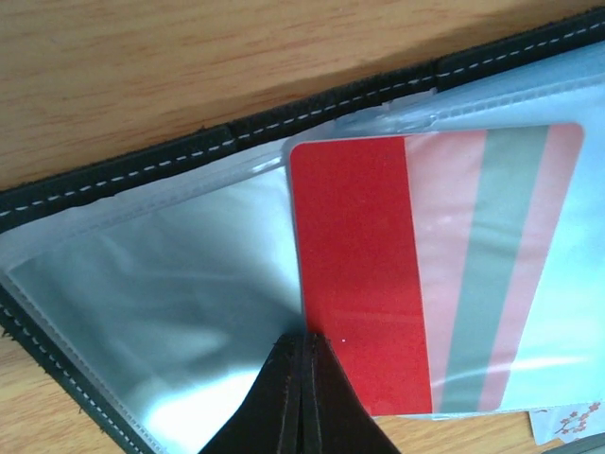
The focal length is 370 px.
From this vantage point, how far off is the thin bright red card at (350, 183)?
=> The camera is 7.6 cm from the thin bright red card at (350, 183).
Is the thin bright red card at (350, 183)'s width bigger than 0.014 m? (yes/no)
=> yes
